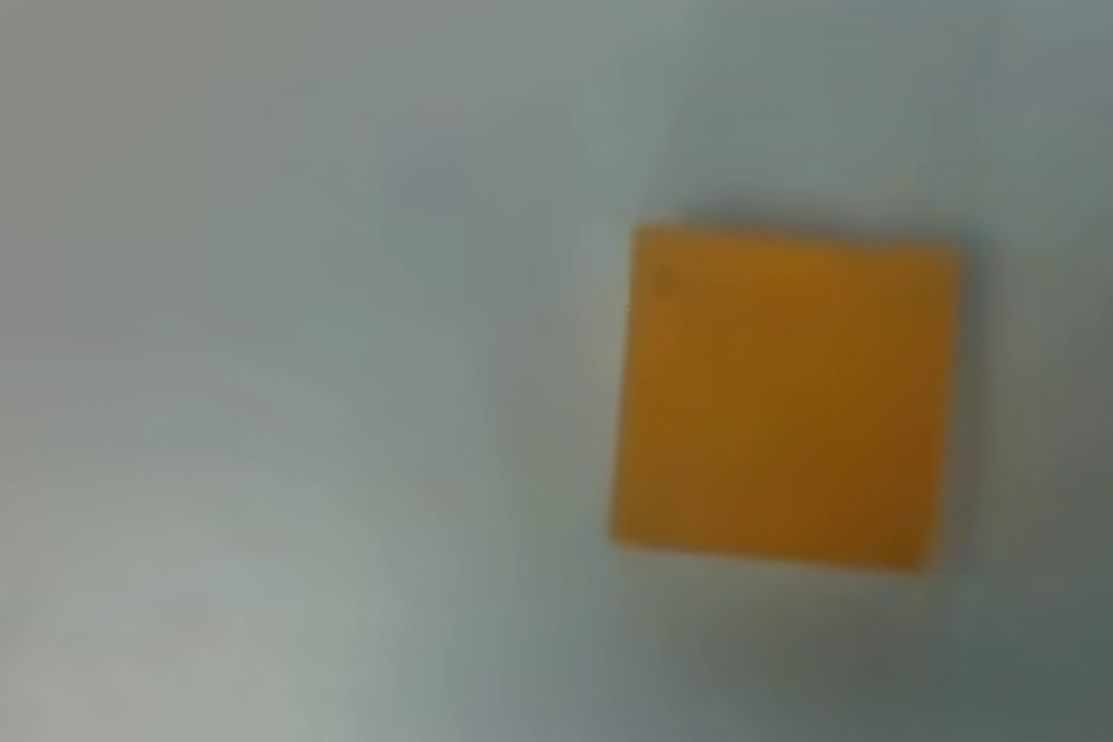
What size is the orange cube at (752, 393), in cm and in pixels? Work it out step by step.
True size ≈ 4.0 cm
Endpoints: (623, 383), (947, 410)
Apparent size = √((947 - 623)² + (410 - 383)²) = 325 px
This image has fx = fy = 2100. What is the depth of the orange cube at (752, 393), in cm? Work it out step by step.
Distance from the camera = focal length × true size / apparent size = 2100 × 4.0 / 325 = 25.8 cm
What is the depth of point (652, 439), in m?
0.259
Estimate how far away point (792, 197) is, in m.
0.298
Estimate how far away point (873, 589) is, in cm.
29.7
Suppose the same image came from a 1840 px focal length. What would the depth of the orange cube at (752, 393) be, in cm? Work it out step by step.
Distance from the camera = focal length × true size / apparent size = 1840 × 4.0 / 325 = 22.6 cm
